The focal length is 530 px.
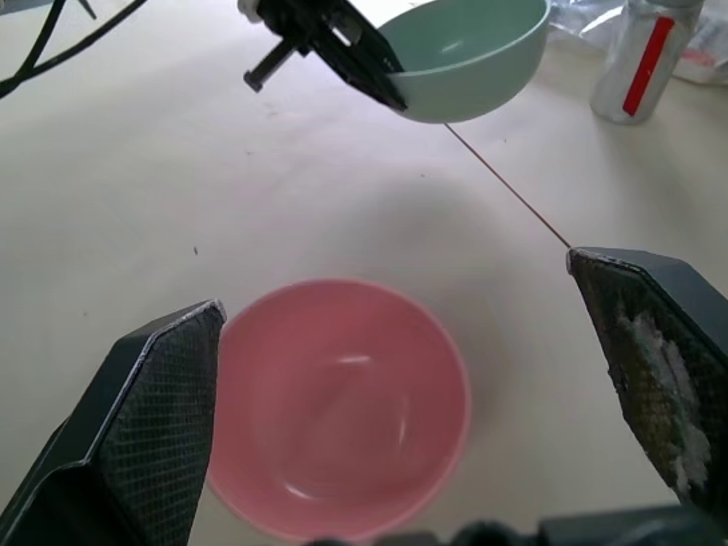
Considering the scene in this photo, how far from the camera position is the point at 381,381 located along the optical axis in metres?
0.288

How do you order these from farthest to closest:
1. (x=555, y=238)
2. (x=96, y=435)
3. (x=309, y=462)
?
(x=555, y=238), (x=309, y=462), (x=96, y=435)

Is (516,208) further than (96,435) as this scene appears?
Yes

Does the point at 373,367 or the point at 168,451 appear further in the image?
the point at 373,367

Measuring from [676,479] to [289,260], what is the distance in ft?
0.994

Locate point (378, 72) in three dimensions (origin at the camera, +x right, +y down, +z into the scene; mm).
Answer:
(9, -119, 311)

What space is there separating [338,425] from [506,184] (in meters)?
0.222

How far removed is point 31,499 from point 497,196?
36.6 cm

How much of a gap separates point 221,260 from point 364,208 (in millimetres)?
108

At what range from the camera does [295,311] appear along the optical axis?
28.6 centimetres

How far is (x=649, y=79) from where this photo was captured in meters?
0.405

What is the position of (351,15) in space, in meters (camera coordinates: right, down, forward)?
(-0.007, -0.142, 0.285)

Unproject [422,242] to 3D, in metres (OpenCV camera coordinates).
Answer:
(0.040, -0.021, 0.360)

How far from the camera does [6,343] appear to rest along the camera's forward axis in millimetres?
321

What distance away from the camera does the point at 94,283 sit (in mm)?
351

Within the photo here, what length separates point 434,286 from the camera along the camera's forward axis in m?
0.333

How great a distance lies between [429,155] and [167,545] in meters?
0.382

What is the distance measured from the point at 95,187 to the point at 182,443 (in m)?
0.389

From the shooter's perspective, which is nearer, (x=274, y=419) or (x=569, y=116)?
(x=274, y=419)

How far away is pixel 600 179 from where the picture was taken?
394 mm

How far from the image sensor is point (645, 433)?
0.079 metres

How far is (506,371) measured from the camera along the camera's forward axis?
0.288 m

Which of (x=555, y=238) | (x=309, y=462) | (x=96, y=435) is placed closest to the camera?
(x=96, y=435)
